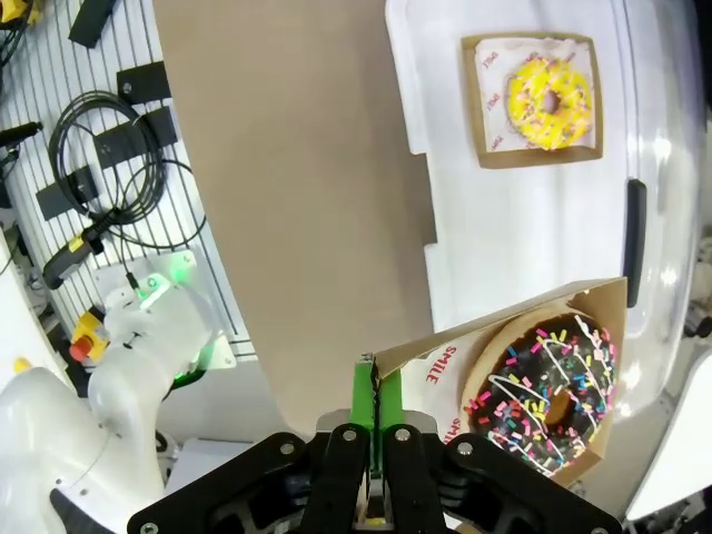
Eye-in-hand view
The tilted cardboard tray seen at column 606, row 304 is at a depth of 18 cm.
Along the camera's viewing axis, pixel column 616, row 323 is 18 cm out.
In this image, the depth of pixel column 313, row 240 is roughly 46 cm.
In this image, the depth of pixel column 22, row 339 is roughly 66 cm.
The offset in depth of pixel column 104, row 246 relative to pixel column 234, row 36 is 26 cm.
The photo places pixel column 218, row 199 at a depth of 44 cm.
Looking through the camera, pixel column 576, row 332 is about 17 cm away.
